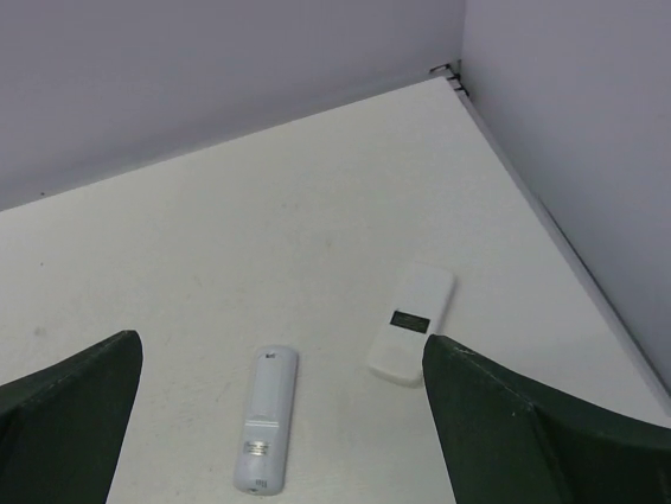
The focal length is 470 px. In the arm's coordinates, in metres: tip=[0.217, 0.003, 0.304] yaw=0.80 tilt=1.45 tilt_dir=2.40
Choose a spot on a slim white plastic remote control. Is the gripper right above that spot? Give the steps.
Slim white plastic remote control: at (261, 461)
Going straight down, the gripper lands at: (367, 495)
Offset right in the image ≈ -0.092 m
Offset up in the image ≈ 0.029 m
Image right, in the arm's axes = (cos(yaw), sin(yaw)) = (cos(0.80), sin(0.80)) = (0.697, 0.717)
Image up, in the arm's axes = (-sin(yaw), cos(yaw)) = (-0.717, 0.697)
Move = offset right * image right + offset up * image up = -0.092 * (0.697, 0.717) + 0.029 * (-0.717, 0.697) = (-0.085, -0.046) m
Goal = tip + move = (0.217, 0.003) + (-0.085, -0.046) = (0.132, -0.043) m
Distance to move = sqrt((-0.085)^2 + (-0.046)^2) = 0.097 m
Lined up (within 0.02 m)? 0.097 >= 0.02, so no
